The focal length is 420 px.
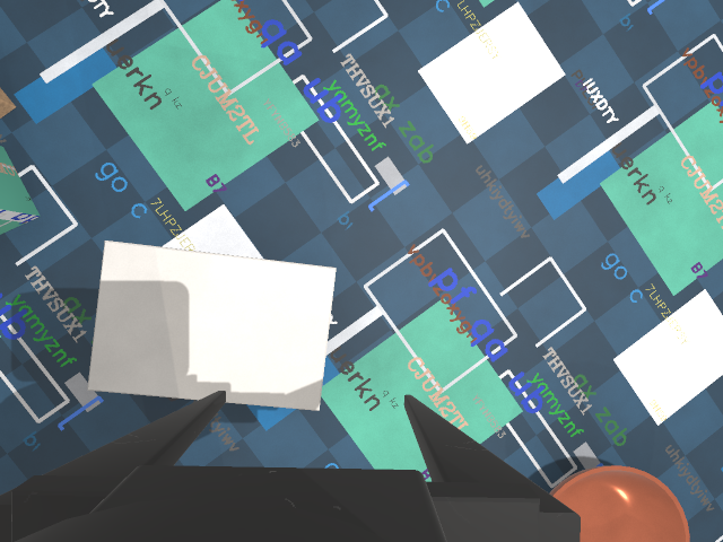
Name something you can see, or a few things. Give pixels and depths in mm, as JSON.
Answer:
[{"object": "box", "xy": [210, 326], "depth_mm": 225}, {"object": "bowl", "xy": [623, 506], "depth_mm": 307}]

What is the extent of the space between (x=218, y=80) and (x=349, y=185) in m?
0.113

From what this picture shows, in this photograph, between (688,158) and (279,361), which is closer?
(279,361)

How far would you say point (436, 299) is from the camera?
0.298 m

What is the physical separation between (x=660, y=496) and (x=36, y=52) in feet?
1.687

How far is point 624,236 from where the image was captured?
0.309m

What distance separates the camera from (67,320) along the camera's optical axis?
277 millimetres

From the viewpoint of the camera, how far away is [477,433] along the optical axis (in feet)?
0.989

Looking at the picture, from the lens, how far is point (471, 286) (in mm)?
300

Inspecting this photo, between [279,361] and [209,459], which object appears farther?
[209,459]

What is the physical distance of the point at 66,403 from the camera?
0.277 m

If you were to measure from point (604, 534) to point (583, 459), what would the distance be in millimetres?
57

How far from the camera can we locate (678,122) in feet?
1.022

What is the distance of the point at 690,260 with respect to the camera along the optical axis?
31.4 cm

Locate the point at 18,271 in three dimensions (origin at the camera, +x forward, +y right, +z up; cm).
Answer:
(27.4, -22.5, 0.0)

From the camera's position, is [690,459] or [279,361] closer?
[279,361]

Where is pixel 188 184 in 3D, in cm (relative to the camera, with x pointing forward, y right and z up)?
(28.2, -11.7, 5.8)

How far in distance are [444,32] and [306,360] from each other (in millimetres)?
245
